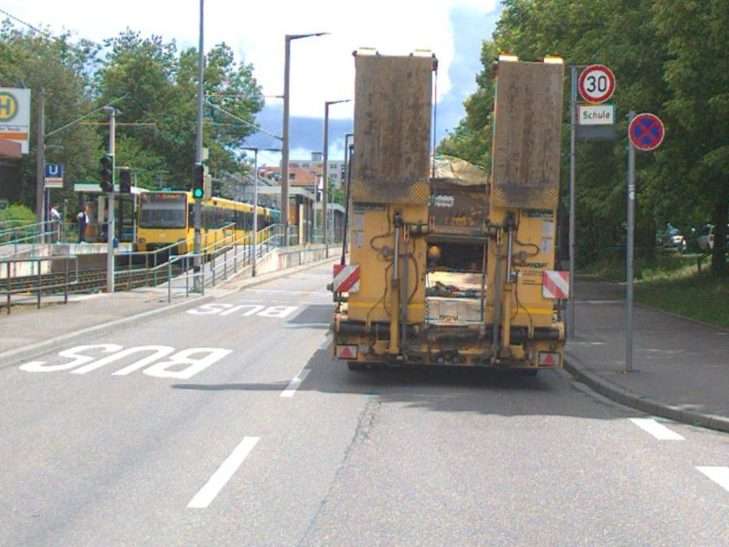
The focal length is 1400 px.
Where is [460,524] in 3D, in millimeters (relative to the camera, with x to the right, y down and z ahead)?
(537, 1329, 7800)

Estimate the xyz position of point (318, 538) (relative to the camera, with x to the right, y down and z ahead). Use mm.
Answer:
(-239, 1318, 7389)

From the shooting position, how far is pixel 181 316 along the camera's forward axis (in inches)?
1041

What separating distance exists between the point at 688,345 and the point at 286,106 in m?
40.6

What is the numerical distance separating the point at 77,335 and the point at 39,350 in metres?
2.41

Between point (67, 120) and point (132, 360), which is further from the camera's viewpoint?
point (67, 120)

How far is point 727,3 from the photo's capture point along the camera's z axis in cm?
1739

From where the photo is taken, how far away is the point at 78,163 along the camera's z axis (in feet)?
245

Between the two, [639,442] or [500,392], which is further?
[500,392]

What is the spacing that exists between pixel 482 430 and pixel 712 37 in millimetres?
9224

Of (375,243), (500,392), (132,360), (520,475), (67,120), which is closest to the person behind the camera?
(520,475)

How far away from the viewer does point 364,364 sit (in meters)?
14.6

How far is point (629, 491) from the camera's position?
29.8 ft

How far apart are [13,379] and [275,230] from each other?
40.4 metres

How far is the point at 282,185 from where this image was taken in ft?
196

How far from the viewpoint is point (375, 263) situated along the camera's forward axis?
1436cm

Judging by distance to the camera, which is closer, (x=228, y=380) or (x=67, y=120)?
(x=228, y=380)

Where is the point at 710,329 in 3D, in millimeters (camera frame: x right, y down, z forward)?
(6204, 955, 24889)

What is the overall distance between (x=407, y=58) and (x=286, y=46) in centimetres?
4603

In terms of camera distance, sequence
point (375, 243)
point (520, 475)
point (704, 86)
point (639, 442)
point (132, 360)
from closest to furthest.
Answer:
point (520, 475), point (639, 442), point (375, 243), point (132, 360), point (704, 86)

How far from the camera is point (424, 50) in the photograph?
1412 cm

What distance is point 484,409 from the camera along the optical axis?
1355cm

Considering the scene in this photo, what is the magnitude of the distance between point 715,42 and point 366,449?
10543mm
